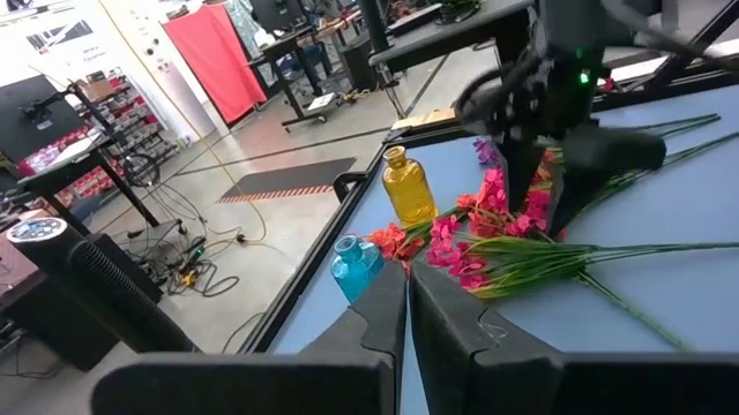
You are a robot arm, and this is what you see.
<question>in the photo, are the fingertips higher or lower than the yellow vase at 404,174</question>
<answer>lower</answer>
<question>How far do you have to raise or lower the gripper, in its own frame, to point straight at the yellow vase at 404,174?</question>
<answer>down 7.9 centimeters</answer>
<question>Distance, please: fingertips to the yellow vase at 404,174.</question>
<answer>about 43.4 centimeters</answer>
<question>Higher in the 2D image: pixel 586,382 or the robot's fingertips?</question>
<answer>the robot's fingertips</answer>
